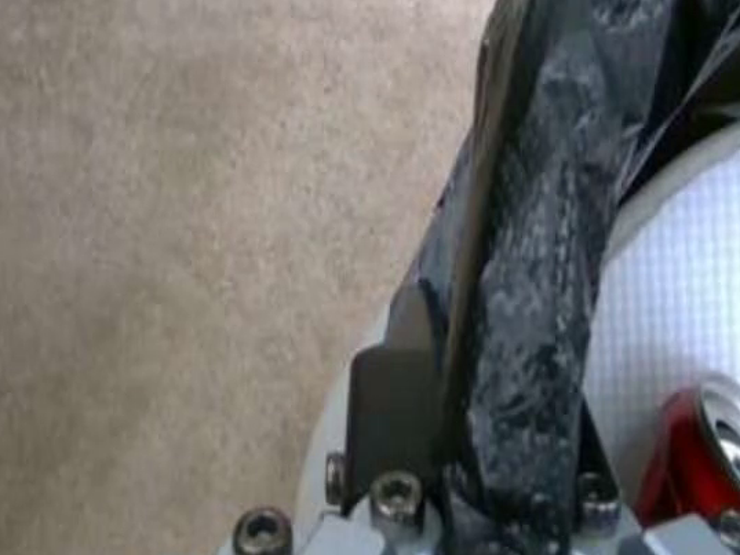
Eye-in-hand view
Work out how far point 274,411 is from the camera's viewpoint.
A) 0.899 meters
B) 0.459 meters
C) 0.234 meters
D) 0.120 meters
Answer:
B)
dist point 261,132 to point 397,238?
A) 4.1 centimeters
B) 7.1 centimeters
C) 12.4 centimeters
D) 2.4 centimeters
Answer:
C)
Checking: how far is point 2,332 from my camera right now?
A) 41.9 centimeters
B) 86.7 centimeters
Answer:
A)
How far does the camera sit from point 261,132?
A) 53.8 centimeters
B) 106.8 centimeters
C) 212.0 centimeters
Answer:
A)
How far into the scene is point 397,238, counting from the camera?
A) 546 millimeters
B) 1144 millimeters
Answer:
A)
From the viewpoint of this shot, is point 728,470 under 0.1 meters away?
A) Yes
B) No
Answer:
B)
